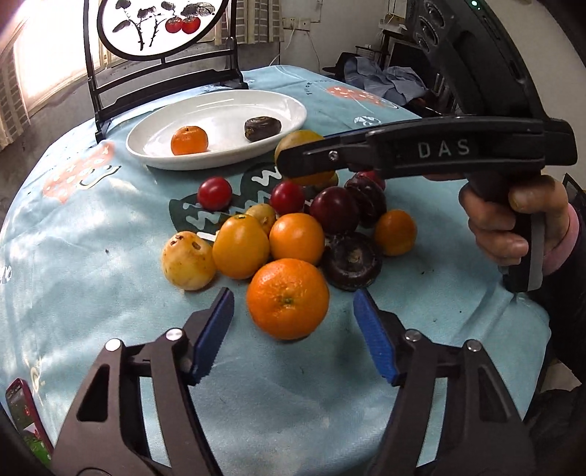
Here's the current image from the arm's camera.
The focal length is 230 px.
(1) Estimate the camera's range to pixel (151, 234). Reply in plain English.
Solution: The estimated depth of pixel (151, 234) from the camera is 16.9cm.
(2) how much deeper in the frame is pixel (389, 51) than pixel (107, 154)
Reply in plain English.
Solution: Along the optical axis, pixel (389, 51) is offset behind pixel (107, 154) by 83.6cm.
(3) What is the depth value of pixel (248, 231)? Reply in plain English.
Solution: The depth of pixel (248, 231) is 13.1cm.
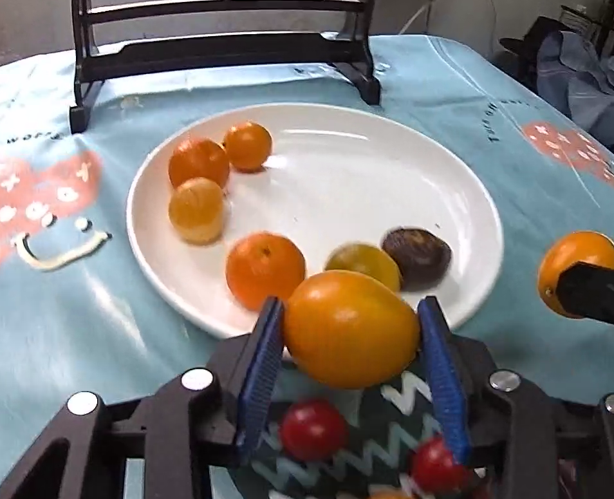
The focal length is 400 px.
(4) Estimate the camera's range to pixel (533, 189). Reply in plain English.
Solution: The estimated depth of pixel (533, 189) from the camera is 32.4cm.
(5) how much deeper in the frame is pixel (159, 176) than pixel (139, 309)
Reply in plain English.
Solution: Along the optical axis, pixel (159, 176) is offset behind pixel (139, 309) by 4.9cm.
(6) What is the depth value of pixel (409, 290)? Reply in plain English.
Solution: The depth of pixel (409, 290) is 23.4cm.
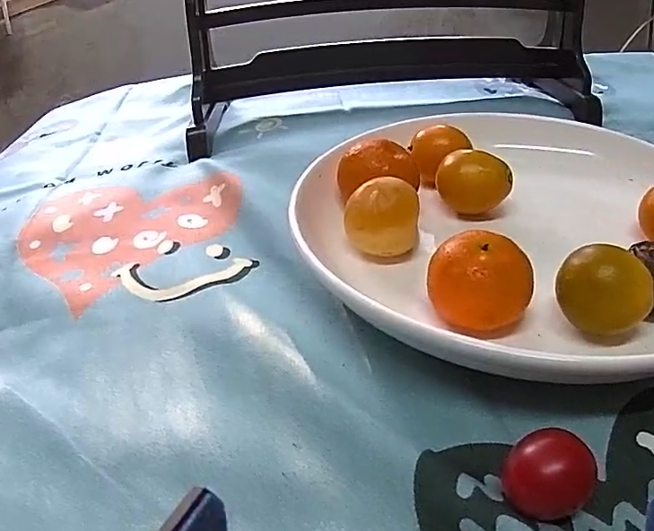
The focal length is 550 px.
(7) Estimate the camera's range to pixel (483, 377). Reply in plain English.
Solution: The estimated depth of pixel (483, 377) from the camera is 21.1cm.
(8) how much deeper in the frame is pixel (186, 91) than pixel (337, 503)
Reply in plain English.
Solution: Along the optical axis, pixel (186, 91) is offset behind pixel (337, 503) by 42.5cm.
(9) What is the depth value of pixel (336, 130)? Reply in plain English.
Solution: The depth of pixel (336, 130) is 43.6cm.
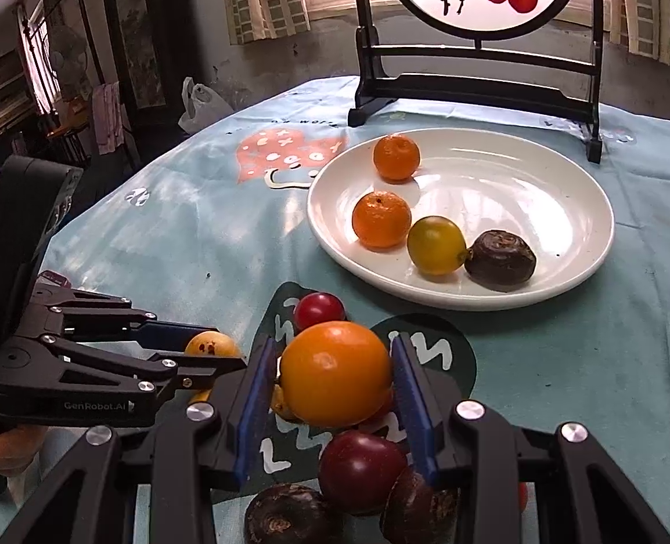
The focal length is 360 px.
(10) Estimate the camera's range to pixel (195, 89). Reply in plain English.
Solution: The estimated depth of pixel (195, 89) from the camera is 107.5cm.
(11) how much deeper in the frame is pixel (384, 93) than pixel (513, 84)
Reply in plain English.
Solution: Along the optical axis, pixel (384, 93) is offset behind pixel (513, 84) by 10.3cm.
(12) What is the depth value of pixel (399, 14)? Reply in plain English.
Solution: The depth of pixel (399, 14) is 91.3cm.
